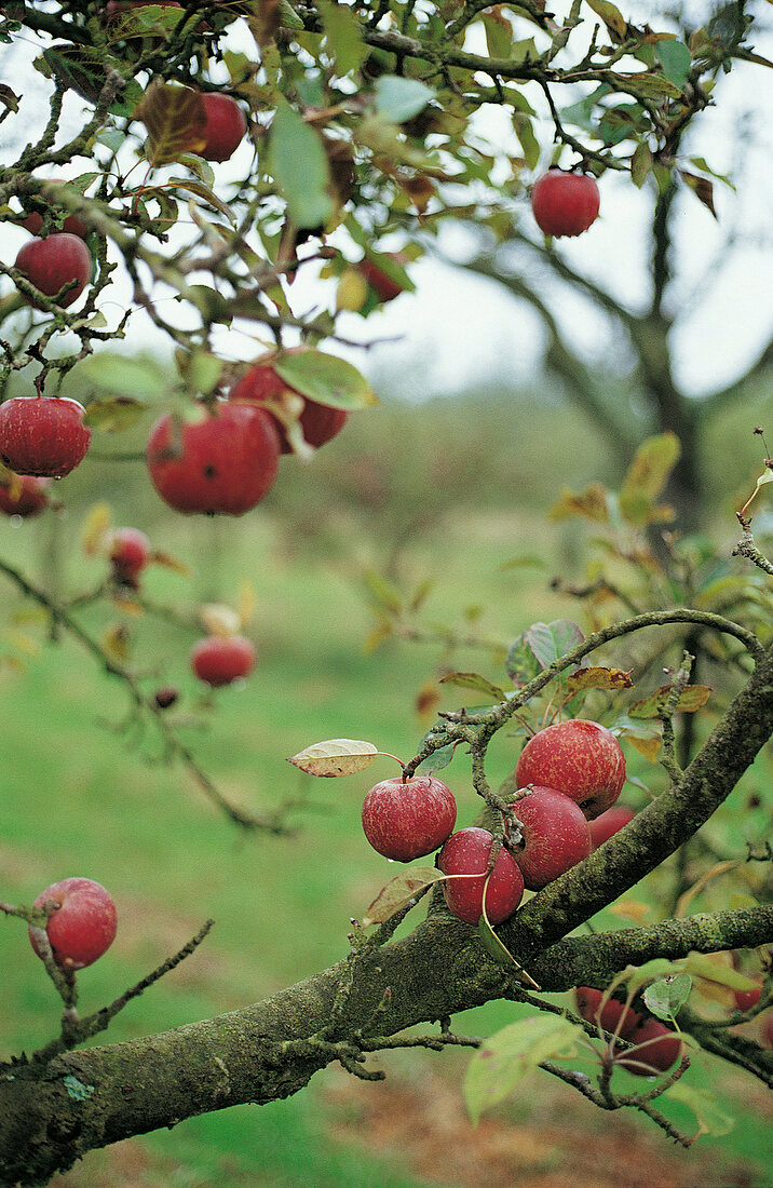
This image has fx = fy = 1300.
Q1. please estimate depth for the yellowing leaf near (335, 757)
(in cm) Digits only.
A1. 88.1

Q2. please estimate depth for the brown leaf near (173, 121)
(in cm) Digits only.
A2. 79.5

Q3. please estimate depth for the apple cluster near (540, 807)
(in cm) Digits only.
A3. 87.0

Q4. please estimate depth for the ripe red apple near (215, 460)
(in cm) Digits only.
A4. 77.5

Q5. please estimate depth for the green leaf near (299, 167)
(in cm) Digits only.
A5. 63.6

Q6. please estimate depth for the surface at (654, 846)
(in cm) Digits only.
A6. 83.0

